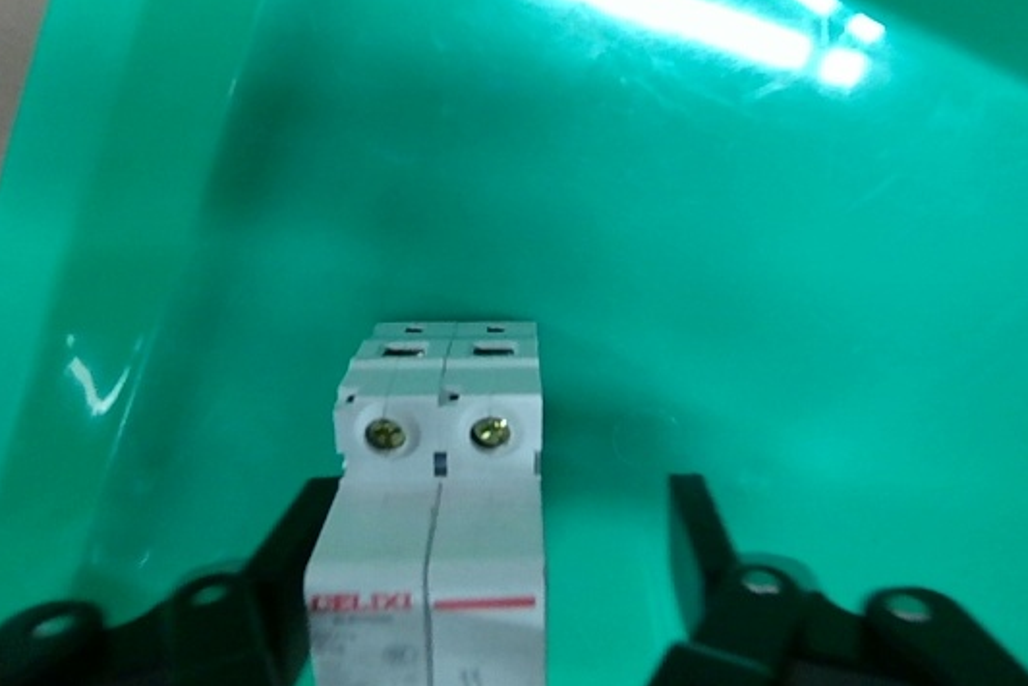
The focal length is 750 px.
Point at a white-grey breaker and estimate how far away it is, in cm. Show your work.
Location: (429, 522)
Edges: (331, 507), (542, 507)
Apparent size = 542 - 331 = 211 px
Actual size: about 3.5 cm
Distance from the camera = focal length * actual size / apparent size = 750 * 3.5 / 211 = 12.4 cm
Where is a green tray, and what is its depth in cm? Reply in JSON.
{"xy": [804, 252], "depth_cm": 16.5}
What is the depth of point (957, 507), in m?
0.182
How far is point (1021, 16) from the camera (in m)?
0.140
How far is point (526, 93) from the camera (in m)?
0.155
